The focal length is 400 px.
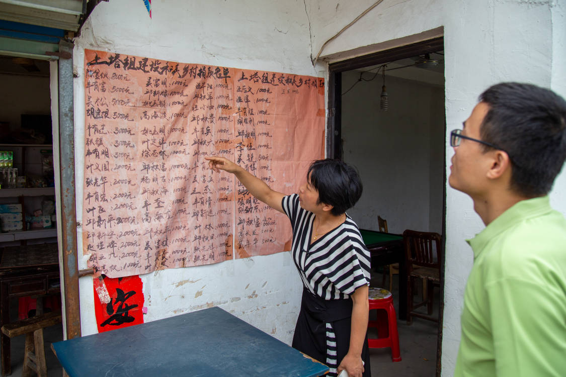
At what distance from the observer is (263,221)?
122 inches

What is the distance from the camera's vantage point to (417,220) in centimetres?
822

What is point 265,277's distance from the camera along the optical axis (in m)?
3.14

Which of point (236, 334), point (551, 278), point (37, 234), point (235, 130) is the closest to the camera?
point (551, 278)

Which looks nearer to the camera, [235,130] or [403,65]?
[235,130]

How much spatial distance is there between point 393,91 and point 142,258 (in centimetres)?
626

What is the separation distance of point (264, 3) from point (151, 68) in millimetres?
1065

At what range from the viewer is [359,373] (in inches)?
76.5

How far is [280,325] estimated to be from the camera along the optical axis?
3266 millimetres

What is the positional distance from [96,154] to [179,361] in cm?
134

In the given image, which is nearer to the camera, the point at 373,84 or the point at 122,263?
the point at 122,263

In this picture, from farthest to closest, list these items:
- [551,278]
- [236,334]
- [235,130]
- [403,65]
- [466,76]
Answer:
[403,65]
[235,130]
[466,76]
[236,334]
[551,278]

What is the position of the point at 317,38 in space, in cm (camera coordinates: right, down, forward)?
(28, -123, 330)

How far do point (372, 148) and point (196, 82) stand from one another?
201 inches

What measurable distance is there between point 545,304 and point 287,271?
8.31ft

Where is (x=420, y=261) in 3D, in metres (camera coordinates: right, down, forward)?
(1.56, 0.83, 4.58)

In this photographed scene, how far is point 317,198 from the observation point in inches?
78.2

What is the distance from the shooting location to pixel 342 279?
1943mm

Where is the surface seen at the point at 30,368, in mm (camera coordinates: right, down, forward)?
(-2058, 1466, 3291)

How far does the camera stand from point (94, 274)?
2.39 metres

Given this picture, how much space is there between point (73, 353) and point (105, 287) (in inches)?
28.8

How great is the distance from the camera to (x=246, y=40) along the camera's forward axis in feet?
9.75

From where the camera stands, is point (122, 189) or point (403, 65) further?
point (403, 65)
